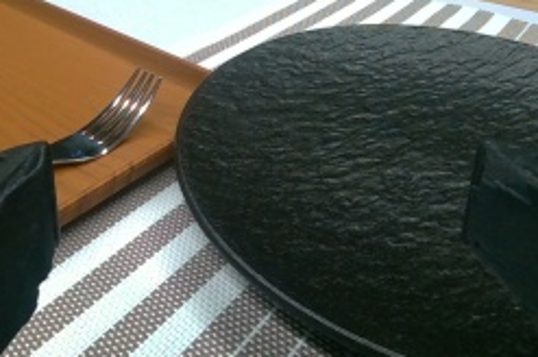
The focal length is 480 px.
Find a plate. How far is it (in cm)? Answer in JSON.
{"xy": [336, 125], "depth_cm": 21.4}
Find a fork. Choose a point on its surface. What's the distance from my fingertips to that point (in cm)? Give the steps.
Where the fingertips would meet: pixel (256, 160), depth ≈ 11.2 cm
Fork: pixel (96, 138), depth ≈ 22.0 cm
Forward = object depth − fingertip depth = 22.0 − 11.2 = 10.8 cm
Right of the fingertips ≈ -6.5 cm
Down from the fingertips ≈ -0.4 cm
Distance = √(forward² + right² + down²) = √(10.8² + (-6.5)² + (-0.4)²) = 12.6 cm
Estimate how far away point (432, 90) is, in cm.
23.3
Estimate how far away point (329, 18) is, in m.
0.341
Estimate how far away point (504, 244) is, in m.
0.081
